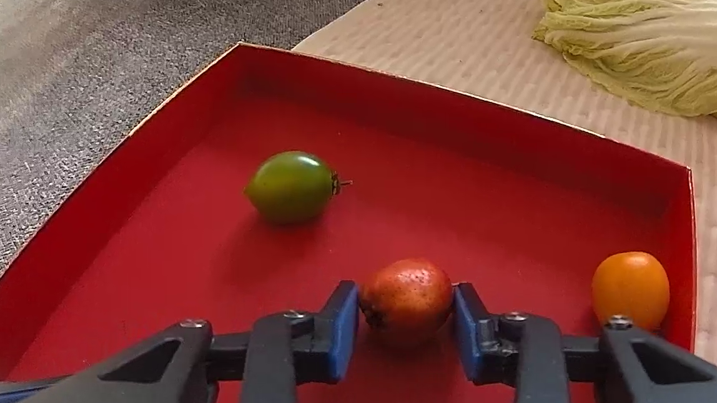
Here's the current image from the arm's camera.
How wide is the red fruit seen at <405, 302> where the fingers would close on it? 2.8 centimetres
